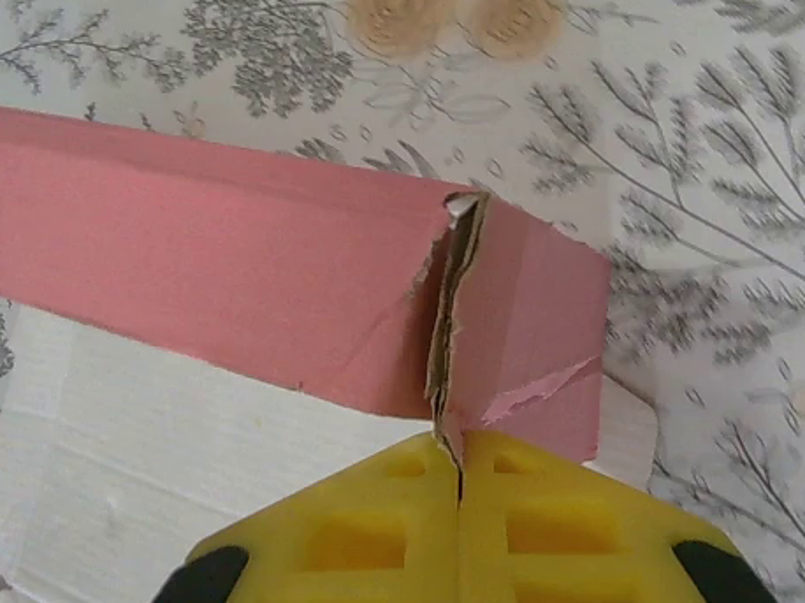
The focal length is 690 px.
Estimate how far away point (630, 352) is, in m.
0.192
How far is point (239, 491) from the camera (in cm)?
22.8
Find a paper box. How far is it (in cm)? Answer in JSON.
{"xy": [377, 292], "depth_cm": 7.7}
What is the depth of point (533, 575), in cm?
5.9
